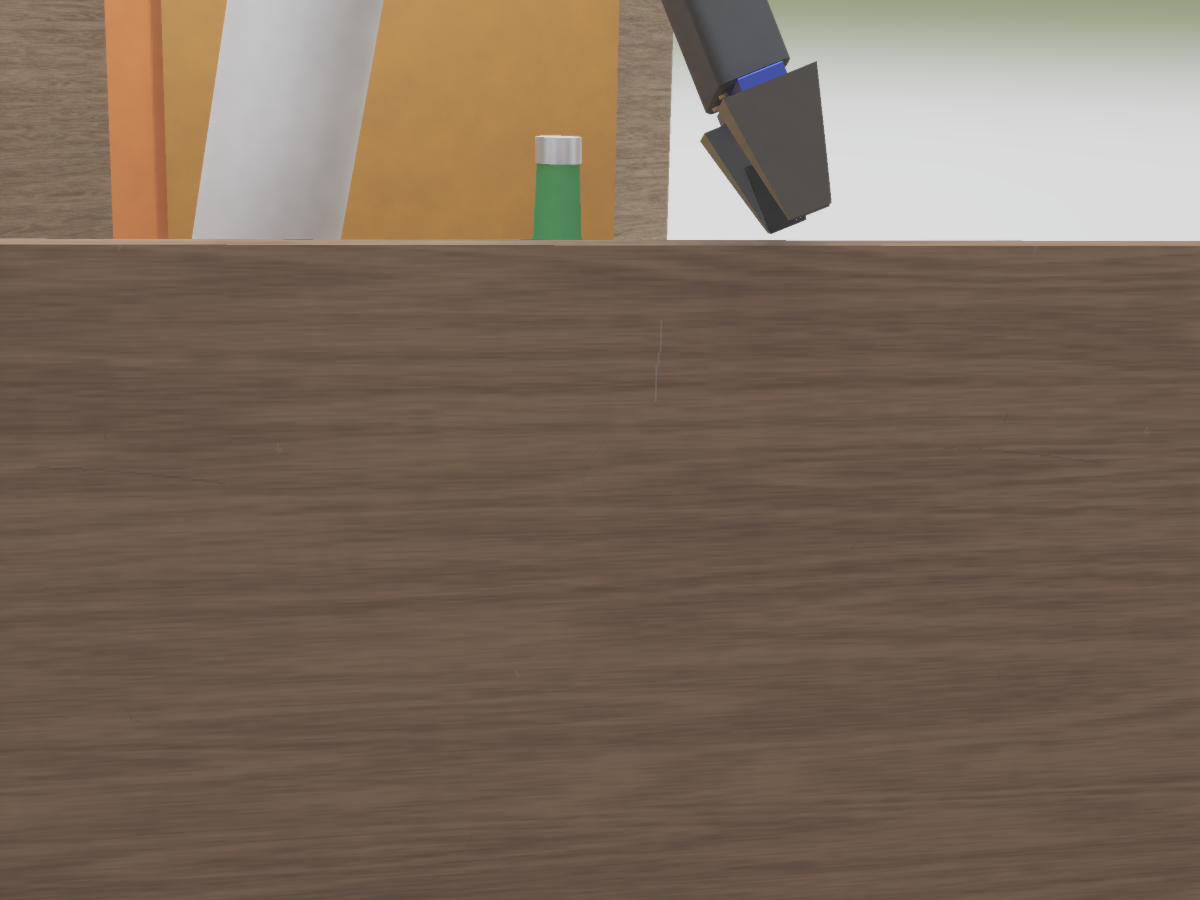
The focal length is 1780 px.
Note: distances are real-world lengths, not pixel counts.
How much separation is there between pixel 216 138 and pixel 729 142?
0.25 meters

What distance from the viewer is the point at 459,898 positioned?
72.4 centimetres

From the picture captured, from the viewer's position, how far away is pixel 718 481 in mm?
706

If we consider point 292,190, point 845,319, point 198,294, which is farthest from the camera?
point 292,190

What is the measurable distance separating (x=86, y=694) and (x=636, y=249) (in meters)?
0.27

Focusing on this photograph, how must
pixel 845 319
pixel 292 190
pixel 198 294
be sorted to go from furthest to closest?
1. pixel 292 190
2. pixel 845 319
3. pixel 198 294

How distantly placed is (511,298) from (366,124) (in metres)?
1.97

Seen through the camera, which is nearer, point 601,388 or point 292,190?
point 601,388

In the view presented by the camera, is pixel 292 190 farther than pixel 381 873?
Yes

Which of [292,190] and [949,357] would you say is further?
[292,190]

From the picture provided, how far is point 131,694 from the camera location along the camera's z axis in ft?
2.23

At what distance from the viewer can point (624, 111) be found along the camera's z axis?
6.34 metres

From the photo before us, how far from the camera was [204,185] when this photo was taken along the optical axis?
82.5 centimetres

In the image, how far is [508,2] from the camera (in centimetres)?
257.5

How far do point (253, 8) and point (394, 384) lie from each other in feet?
0.71

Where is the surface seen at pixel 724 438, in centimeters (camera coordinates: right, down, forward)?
(4.9, -0.5, 70.3)

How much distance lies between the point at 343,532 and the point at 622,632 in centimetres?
11.9

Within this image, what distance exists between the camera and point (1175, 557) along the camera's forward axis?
752 millimetres

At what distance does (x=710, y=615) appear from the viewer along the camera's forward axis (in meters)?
0.72

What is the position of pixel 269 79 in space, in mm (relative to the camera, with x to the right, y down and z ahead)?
(-147, -164, 791)

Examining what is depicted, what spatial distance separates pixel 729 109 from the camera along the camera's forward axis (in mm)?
615

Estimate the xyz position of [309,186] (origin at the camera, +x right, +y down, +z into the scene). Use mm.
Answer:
(-132, -120, 813)

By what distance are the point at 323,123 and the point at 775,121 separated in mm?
263
